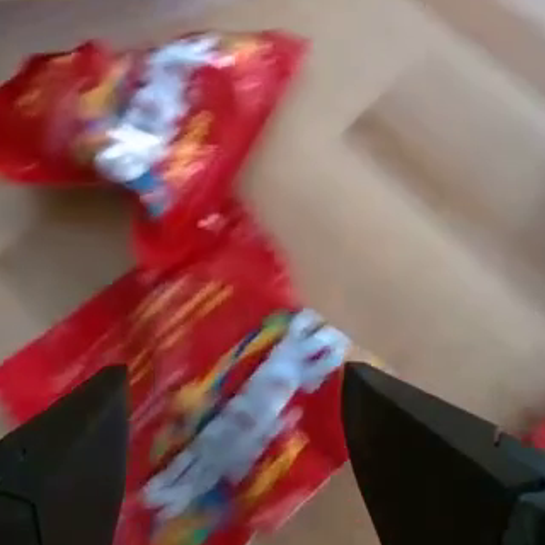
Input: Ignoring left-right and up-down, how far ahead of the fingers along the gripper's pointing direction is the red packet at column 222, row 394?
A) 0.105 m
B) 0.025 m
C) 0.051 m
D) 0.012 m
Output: D) 0.012 m
